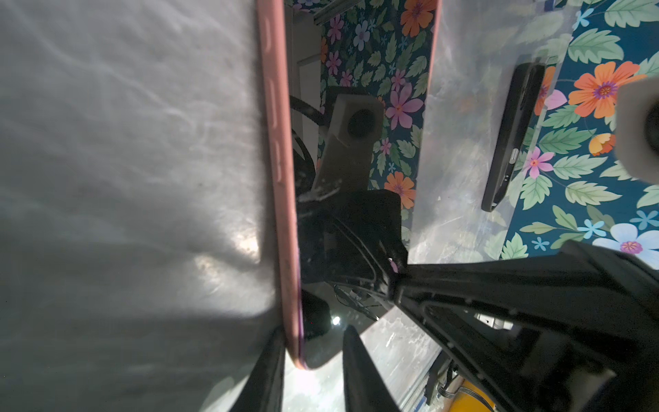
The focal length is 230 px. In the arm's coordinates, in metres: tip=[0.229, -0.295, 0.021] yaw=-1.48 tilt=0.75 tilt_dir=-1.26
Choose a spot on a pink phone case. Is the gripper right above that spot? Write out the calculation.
Pink phone case: pixel (285, 199)
Where the gripper would land: (314, 341)
Offset right in the picture ~ -0.011 m
Offset up in the picture ~ 0.058 m
Picture right, in the arm's axes = (cos(yaw), sin(yaw)) = (cos(-1.48), sin(-1.48)) = (0.091, -0.996)
Picture up, in the arm's axes = (-sin(yaw), cos(yaw)) = (0.996, 0.091)
Move = offset right * picture right + offset up * picture up = -0.011 * (0.091, -0.996) + 0.058 * (0.996, 0.091) = (0.057, 0.016) m
Goal = tip + move = (0.229, -0.295) + (0.057, 0.016) = (0.286, -0.279) m
Length of the move = sqrt(0.057**2 + 0.016**2) = 0.059 m
Lined up (within 0.02 m)? 0.059 >= 0.02, so no
